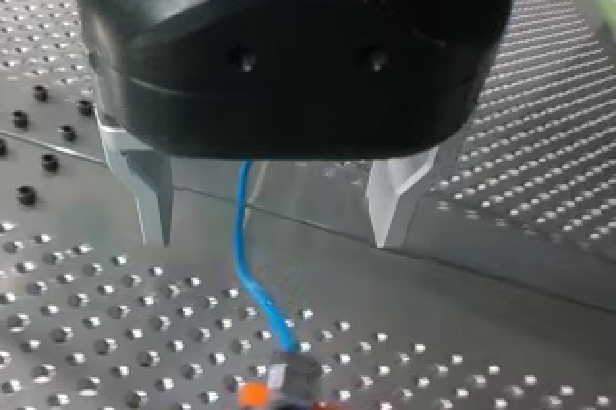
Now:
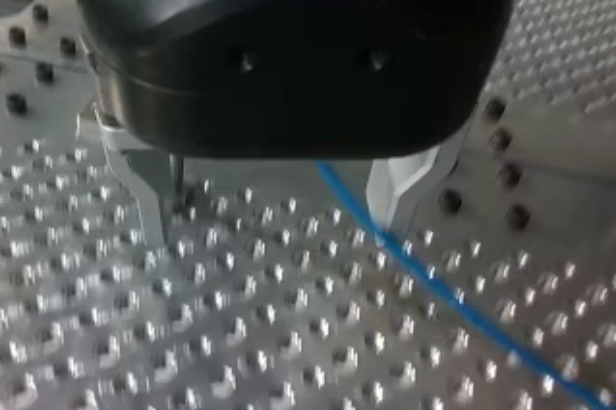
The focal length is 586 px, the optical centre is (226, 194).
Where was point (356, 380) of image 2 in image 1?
out of view
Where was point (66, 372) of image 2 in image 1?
out of view
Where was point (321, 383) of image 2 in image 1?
out of view
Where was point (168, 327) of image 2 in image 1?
out of view
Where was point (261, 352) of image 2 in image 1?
out of view
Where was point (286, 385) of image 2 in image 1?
out of view
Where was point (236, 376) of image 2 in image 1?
out of view
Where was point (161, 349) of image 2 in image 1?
out of view
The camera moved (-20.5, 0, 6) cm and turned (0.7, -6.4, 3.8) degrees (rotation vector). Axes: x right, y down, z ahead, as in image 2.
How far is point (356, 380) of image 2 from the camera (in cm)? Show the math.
Same point in image 1: out of view, so can't triangulate
Estimated depth ≈ 20.3 cm
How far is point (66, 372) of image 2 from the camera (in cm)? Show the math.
Same point in image 1: out of view, so can't triangulate
Estimated depth ≈ 19.5 cm
